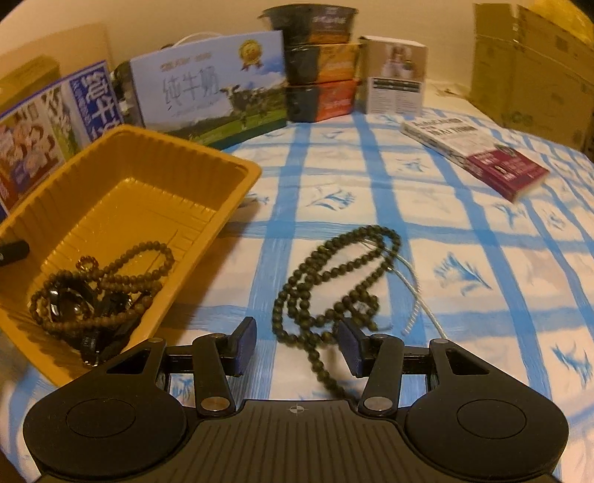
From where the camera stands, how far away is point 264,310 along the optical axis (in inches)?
8.48

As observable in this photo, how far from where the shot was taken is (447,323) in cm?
19.4

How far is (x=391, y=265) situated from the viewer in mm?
238

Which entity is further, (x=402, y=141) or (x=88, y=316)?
(x=402, y=141)

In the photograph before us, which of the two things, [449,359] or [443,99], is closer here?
[449,359]

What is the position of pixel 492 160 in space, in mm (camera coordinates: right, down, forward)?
(327, -159, 355)

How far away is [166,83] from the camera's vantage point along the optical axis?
1.030 ft

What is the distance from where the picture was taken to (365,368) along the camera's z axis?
0.091m

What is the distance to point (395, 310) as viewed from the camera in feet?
0.681

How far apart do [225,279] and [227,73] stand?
0.345 m

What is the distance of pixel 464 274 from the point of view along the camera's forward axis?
0.226 meters

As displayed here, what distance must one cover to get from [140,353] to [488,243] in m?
0.318

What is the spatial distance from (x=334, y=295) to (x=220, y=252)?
0.119 metres

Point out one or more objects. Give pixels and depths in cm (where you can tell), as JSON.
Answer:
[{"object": "thin white chain", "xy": [416, 294]}, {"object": "small white box", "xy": [397, 74], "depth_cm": 47.5}, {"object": "book", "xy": [479, 152], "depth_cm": 37.4}, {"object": "dark green bead necklace", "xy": [334, 275]}, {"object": "yellow plastic tray", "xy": [238, 175], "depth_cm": 28.2}]

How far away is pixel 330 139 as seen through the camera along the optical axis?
44.7 centimetres

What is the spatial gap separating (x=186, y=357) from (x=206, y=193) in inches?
9.93

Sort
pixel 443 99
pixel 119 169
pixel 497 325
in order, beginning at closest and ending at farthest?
pixel 497 325 → pixel 119 169 → pixel 443 99

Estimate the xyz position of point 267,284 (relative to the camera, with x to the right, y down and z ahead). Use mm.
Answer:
(-25, 23, 234)
